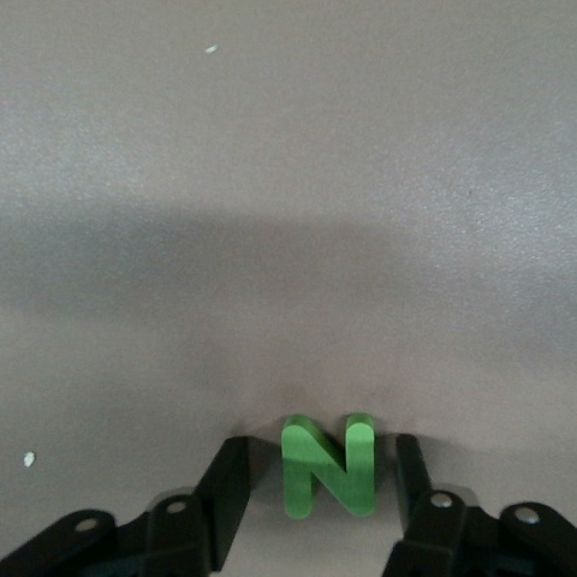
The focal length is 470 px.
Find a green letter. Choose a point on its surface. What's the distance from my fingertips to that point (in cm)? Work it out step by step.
Where the fingertips would meet: at (321, 459), depth ≈ 16.4 cm
Green letter: at (310, 457), depth ≈ 14.8 cm
Ahead = object depth − fingertip depth = 14.8 − 16.4 = -1.6 cm
Right of the fingertips ≈ -0.2 cm
Down from the fingertips ≈ -0.6 cm
Straight-line distance = √(ahead² + right² + down²) = √((-1.6)² + (-0.2)² + (-0.6)²) = 1.7 cm
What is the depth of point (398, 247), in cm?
14.8
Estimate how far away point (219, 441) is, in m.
0.15
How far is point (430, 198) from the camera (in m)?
0.15
